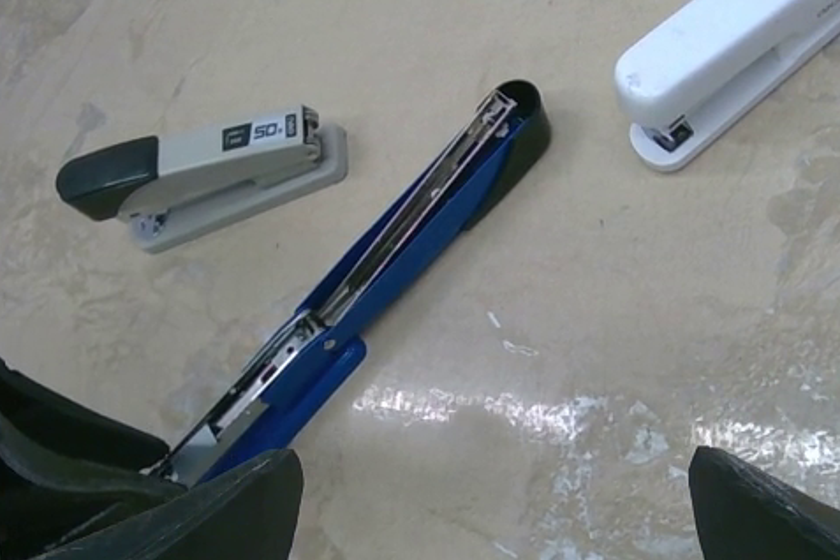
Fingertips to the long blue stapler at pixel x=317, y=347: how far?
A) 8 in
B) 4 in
A)
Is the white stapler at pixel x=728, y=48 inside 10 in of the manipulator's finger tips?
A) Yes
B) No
A)
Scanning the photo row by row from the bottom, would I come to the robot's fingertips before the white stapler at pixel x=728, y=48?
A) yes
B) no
A)
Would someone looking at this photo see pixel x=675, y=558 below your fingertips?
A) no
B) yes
B)
